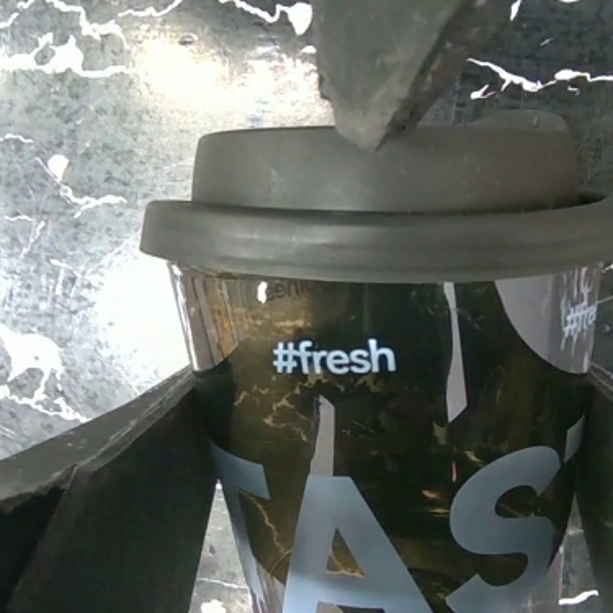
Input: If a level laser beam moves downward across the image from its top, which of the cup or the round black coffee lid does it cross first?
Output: the round black coffee lid
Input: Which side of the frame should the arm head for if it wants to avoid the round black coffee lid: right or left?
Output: left
